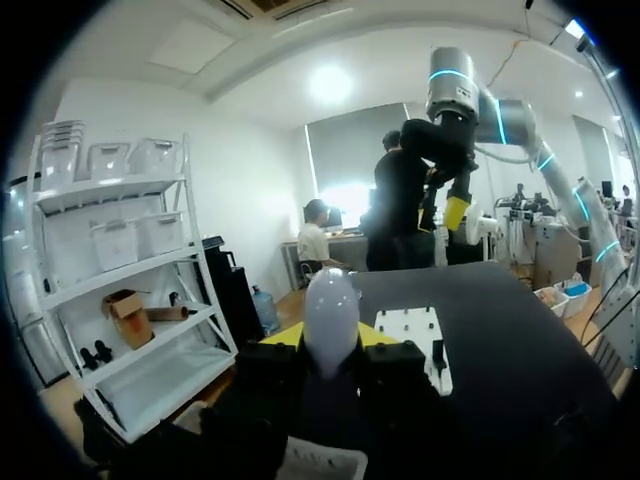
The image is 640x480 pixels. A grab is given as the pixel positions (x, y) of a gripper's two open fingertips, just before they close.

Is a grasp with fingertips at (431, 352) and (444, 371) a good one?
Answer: No

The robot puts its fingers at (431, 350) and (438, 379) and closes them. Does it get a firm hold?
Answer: Yes

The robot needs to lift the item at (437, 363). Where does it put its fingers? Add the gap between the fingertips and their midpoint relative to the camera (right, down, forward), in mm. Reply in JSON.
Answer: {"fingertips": [[426, 364], [449, 361]], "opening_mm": 42, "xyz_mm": [192, 209, 293]}

